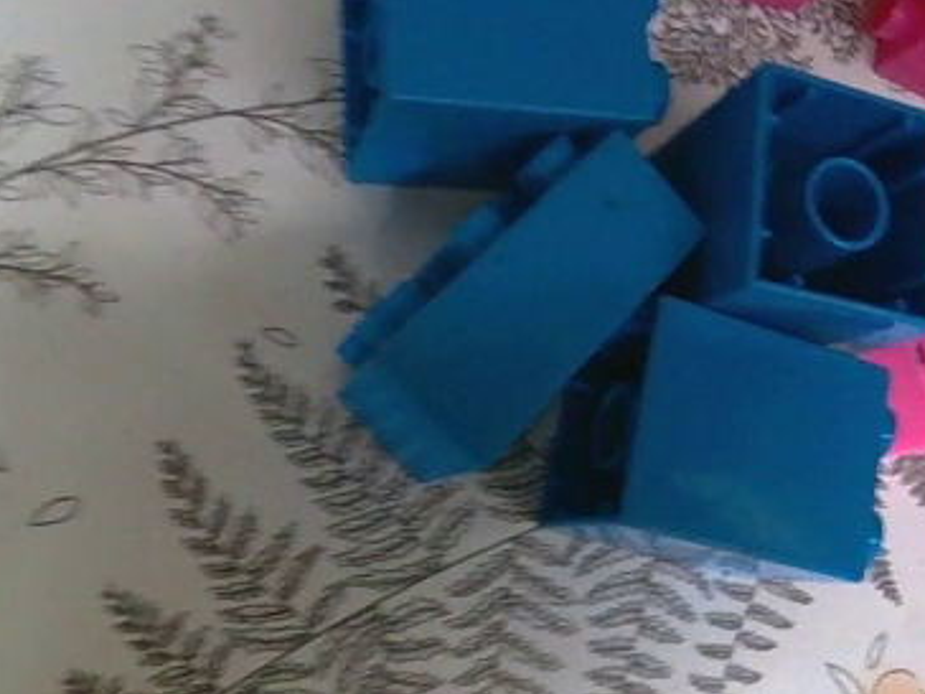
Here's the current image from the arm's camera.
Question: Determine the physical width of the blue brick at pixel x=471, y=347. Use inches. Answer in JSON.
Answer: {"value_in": 1.0}

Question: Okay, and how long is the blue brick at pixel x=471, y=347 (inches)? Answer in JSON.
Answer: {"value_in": 2.0}

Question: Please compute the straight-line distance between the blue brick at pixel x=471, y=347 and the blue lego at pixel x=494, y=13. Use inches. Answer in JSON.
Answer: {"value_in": 1.8}

